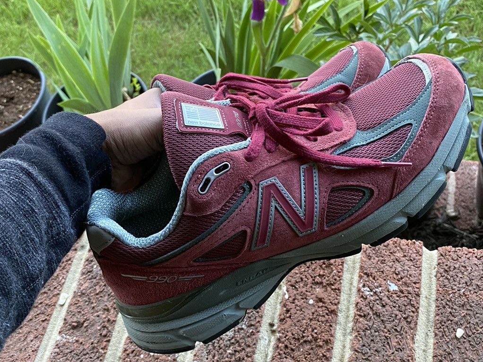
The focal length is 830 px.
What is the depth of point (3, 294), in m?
0.48
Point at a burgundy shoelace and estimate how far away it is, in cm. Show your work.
Location: (298, 123)
Edge pixels: (224, 98), (410, 162)
Span in the image = sqrt((410 - 224)^2 + (162 - 98)^2) = 197 px
Actual span: about 14.1 cm
Depth = focal length * actual span / span in the image = 830 * 14.1 / 197 = 59.4 cm
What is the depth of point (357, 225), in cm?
59.0
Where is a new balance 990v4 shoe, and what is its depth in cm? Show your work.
Location: (272, 193)
Edge pixels: (109, 281), (466, 88)
Span in the image = sqrt((466 - 109)^2 + (281 - 88)^2) = 406 px
Actual span: about 28.4 cm
Depth = focal length * actual span / span in the image = 830 * 28.4 / 406 = 58.1 cm
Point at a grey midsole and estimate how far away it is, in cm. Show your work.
Location: (330, 246)
Edge pixels: (136, 340), (466, 134)
Span in the image = sqrt((466 - 136)^2 + (340 - 134)^2) = 389 px
Actual span: about 27.8 cm
Depth = focal length * actual span / span in the image = 830 * 27.8 / 389 = 59.3 cm
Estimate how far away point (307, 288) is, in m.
0.66
